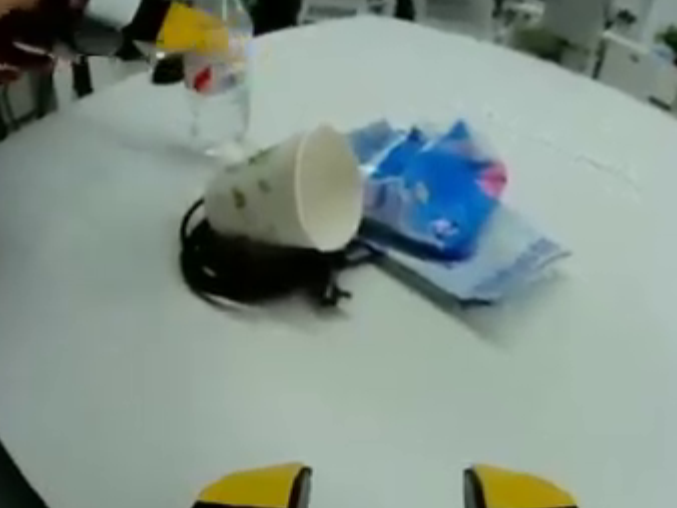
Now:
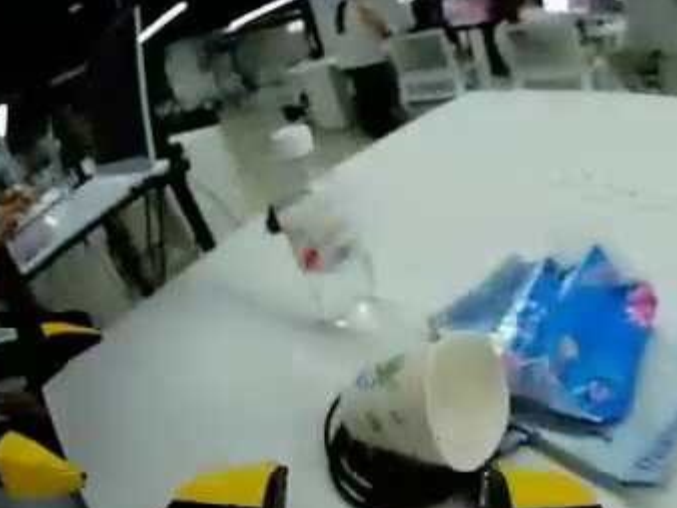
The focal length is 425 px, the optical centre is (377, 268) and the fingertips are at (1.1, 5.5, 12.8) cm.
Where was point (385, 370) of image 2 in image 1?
[256, 157]
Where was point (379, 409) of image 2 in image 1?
[246, 182]
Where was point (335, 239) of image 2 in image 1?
[229, 66]
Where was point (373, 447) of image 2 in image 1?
[229, 236]
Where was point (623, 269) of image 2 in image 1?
[482, 147]
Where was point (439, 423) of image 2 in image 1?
[303, 194]
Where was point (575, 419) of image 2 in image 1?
[420, 244]
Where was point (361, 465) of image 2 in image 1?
[212, 257]
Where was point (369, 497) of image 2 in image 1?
[213, 283]
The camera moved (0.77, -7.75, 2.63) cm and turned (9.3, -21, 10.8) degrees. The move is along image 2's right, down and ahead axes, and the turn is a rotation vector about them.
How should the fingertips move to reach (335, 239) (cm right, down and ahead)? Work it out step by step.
Same point in image 1: (229, 66)
Lens distortion: too large to triangulate
Estimated depth ≈ 33.0 cm
Right of the camera = (x - centre x) × depth / focal length = (335 - 377) × 33.0 / 425 = -3.3 cm
Down from the camera = (y - centre y) × depth / focal length = (239 - 268) × 33.0 / 425 = -2.3 cm
Offset = (right, down, depth) - fingertips = (-3.3, -2.3, 33.0) - (1.1, 5.5, 12.8) = (-4.4, -7.8, 20.2) cm
Between the fingers? no
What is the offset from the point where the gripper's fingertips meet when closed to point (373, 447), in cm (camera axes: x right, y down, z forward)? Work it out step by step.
Same point in image 1: (229, 236)
Lens distortion: too large to triangulate
Estimated depth ≈ 23.2 cm
Right of the camera ≈ -0.2 cm
Down from the camera ≈ 10.4 cm
Offset = (right, down, depth) - fingertips = (-0.2, 10.4, 23.2) - (1.1, 5.5, 12.8) = (-1.3, 4.9, 10.4) cm
Between the fingers? no
